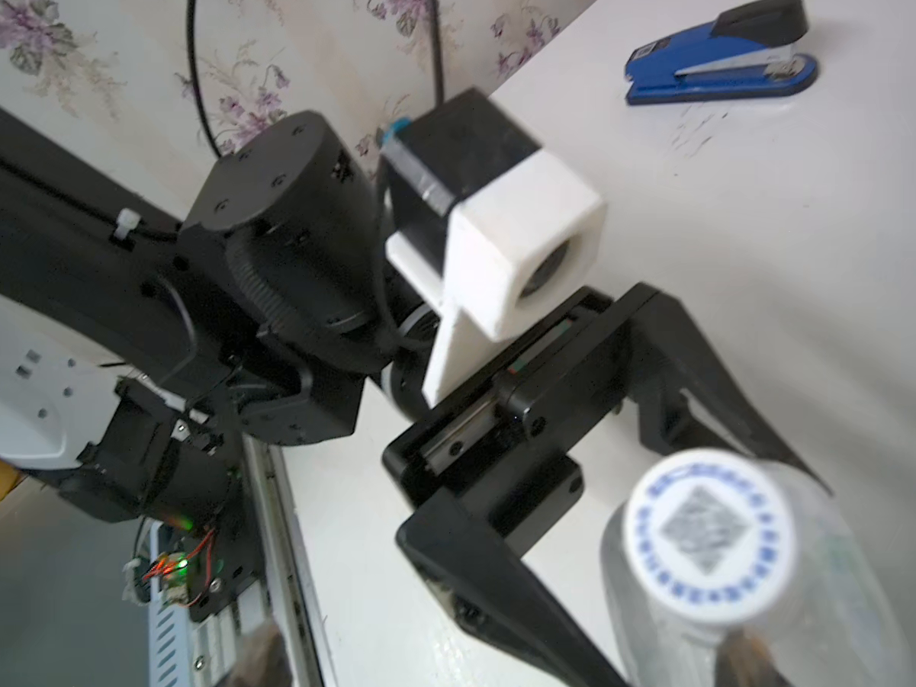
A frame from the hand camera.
Prompt: What width must the gripper clear to close on the white cap at [707, 515]? Tell me briefly.
Response: The true width of the white cap at [707, 515] is 2.8 centimetres.

Prompt: Looking at this photo, what's the depth of the blue stapler at [732, 57]? Tell me briefly.
Response: The blue stapler at [732, 57] has a depth from the camera of 41.9 centimetres.

Prompt: Checking: how far is the white cap at [707, 515] from my camera right now? Tell me briefly.
Response: From the viewpoint of this photo, the white cap at [707, 515] is 9.1 centimetres away.

